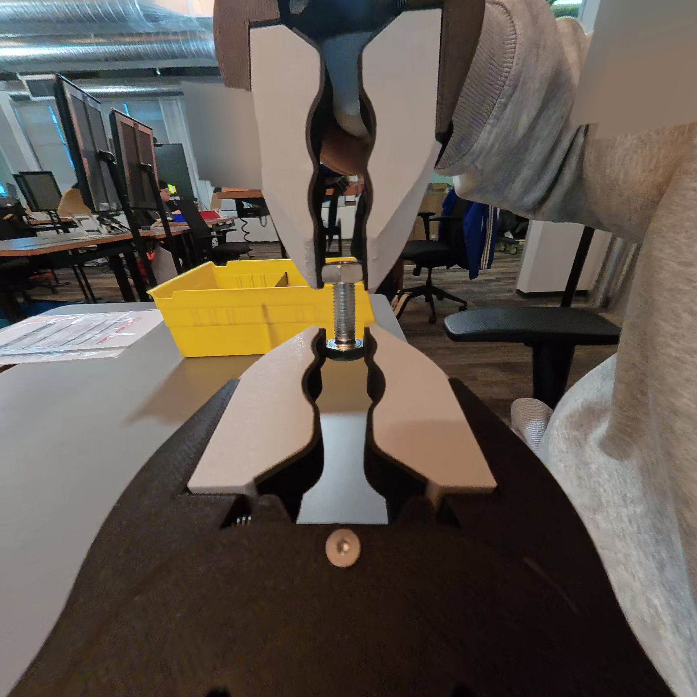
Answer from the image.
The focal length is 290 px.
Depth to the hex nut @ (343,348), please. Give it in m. Approximately 0.127 m.
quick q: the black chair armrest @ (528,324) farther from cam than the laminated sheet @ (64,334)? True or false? False
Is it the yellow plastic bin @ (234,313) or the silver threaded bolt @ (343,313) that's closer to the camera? The silver threaded bolt sits closer.
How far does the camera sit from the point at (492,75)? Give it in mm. About 187 mm.
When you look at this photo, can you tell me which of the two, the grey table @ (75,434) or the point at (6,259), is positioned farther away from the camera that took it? The farther one is the point at (6,259).
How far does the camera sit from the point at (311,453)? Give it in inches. 2.8 in or so.
